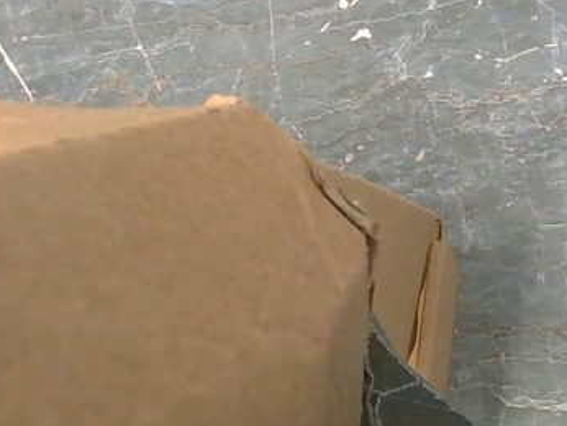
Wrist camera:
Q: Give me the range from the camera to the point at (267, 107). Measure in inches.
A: 14.0
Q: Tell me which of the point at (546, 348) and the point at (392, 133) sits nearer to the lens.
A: point at (546, 348)
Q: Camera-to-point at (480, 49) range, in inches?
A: 12.7
